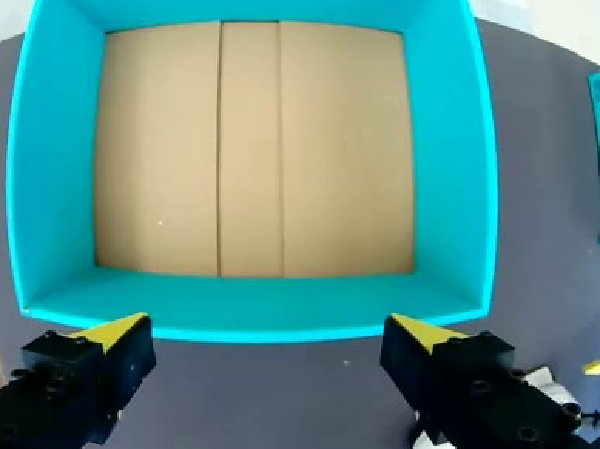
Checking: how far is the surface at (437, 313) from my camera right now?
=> 22.3 centimetres
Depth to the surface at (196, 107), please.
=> 31.3 centimetres
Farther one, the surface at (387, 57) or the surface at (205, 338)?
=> The surface at (387, 57)
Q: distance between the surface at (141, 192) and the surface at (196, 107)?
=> 10.8 centimetres
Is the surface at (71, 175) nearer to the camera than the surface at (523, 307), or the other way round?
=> The surface at (71, 175)
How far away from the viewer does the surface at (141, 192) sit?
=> 31.5 centimetres
